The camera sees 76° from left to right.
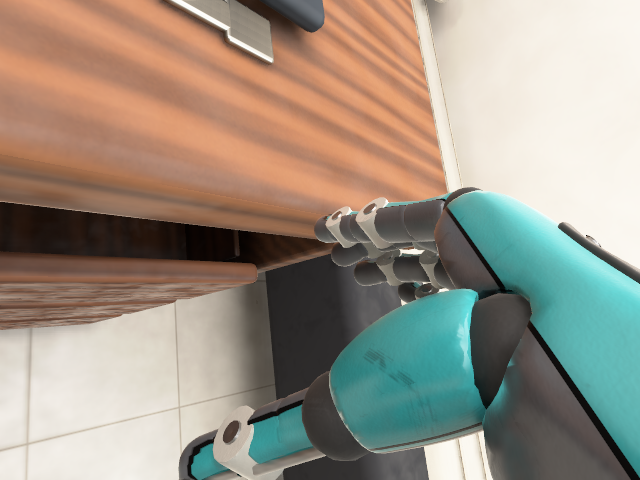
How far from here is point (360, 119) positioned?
290 mm

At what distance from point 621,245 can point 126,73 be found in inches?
57.33

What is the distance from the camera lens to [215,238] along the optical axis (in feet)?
1.695

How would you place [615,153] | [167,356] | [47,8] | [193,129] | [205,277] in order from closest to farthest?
1. [47,8]
2. [193,129]
3. [205,277]
4. [167,356]
5. [615,153]

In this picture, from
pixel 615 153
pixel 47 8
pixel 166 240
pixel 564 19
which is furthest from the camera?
pixel 564 19

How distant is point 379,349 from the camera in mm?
61

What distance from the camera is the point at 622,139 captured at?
125.0 cm

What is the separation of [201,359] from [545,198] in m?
1.201

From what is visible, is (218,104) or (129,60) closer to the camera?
(129,60)

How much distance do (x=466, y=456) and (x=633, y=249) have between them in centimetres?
78.1

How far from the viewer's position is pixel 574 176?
1329 millimetres

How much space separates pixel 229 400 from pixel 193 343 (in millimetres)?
181

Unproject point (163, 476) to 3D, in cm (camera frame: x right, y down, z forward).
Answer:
(-34.4, 52.0, 89.8)

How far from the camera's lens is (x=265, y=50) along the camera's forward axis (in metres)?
0.221

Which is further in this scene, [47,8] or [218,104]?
[218,104]

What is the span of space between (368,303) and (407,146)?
529 mm

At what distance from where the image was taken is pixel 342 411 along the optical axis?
63 millimetres

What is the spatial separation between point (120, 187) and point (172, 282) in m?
0.261

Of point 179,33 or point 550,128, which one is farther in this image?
point 550,128

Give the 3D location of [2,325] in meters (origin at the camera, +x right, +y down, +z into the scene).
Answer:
(-0.491, 0.132, 0.633)

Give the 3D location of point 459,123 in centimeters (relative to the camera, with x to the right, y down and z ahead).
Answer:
(54.9, -45.9, 160.9)

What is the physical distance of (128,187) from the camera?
0.540 ft

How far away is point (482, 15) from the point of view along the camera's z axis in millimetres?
1581
